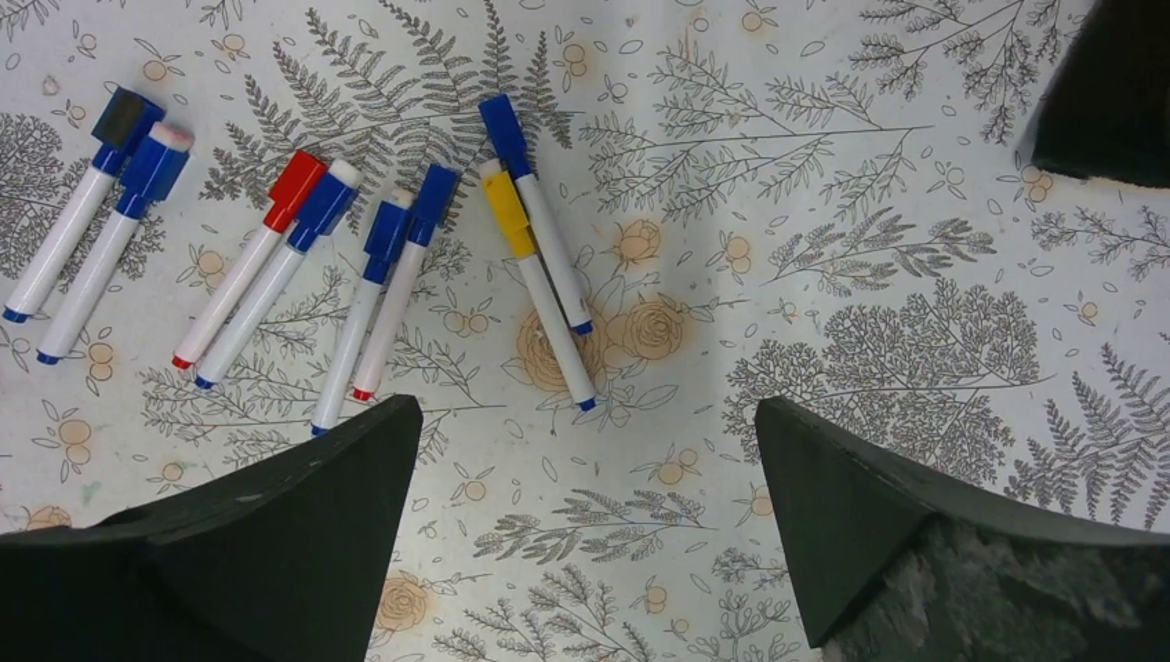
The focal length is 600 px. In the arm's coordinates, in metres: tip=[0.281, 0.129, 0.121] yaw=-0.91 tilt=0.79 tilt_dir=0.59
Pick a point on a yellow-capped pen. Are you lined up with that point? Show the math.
Yellow-capped pen: pixel (497, 182)
Where the gripper would land if lowered straight down: (574, 357)
Offset right in the image ≈ -0.031 m
Offset up in the image ≈ 0.075 m
Image right, in the arm's axes = (cos(yaw), sin(yaw)) = (cos(-0.91), sin(-0.91)) = (0.614, -0.790)
Image up, in the arm's axes = (-sin(yaw), cos(yaw)) = (0.790, 0.614)
Move = offset right × image right + offset up × image up = -0.031 × (0.614, -0.790) + 0.075 × (0.790, 0.614) = (0.040, 0.071) m
New position = tip + move = (0.281, 0.129) + (0.040, 0.071) = (0.321, 0.200) m
Length of the move = √(0.040² + 0.071²) = 0.081 m
Lined up (within 0.02 m)? 0.081 ≥ 0.02, so no
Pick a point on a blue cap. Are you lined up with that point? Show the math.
Blue cap: pixel (501, 120)
Where the gripper would land if lowered straight down: (574, 357)
Offset right in the image ≈ -0.028 m
Offset up in the image ≈ 0.099 m
Image right, in the arm's axes = (cos(yaw), sin(yaw)) = (cos(-0.91), sin(-0.91)) = (0.614, -0.790)
Image up, in the arm's axes = (-sin(yaw), cos(yaw)) = (0.790, 0.614)
Move = offset right × image right + offset up × image up = -0.028 × (0.614, -0.790) + 0.099 × (0.790, 0.614) = (0.061, 0.083) m
New position = tip + move = (0.281, 0.129) + (0.061, 0.083) = (0.342, 0.212) m
Length of the move = √(0.061² + 0.083²) = 0.103 m
Lined up (within 0.02 m)? 0.103 ≥ 0.02, so no
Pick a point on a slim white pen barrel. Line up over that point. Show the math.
Slim white pen barrel: pixel (91, 192)
Where the gripper would land if lowered straight down: (574, 357)
Offset right in the image ≈ -0.193 m
Offset up in the image ≈ 0.071 m
Image right, in the arm's axes = (cos(yaw), sin(yaw)) = (cos(-0.91), sin(-0.91)) = (0.614, -0.790)
Image up, in the arm's axes = (-sin(yaw), cos(yaw)) = (0.790, 0.614)
Move = offset right × image right + offset up × image up = -0.193 × (0.614, -0.790) + 0.071 × (0.790, 0.614) = (-0.062, 0.196) m
New position = tip + move = (0.281, 0.129) + (-0.062, 0.196) = (0.219, 0.325) m
Length of the move = √((-0.062)² + 0.196²) = 0.206 m
Lined up before moving (within 0.02 m)? 0.206 ≥ 0.02, so no
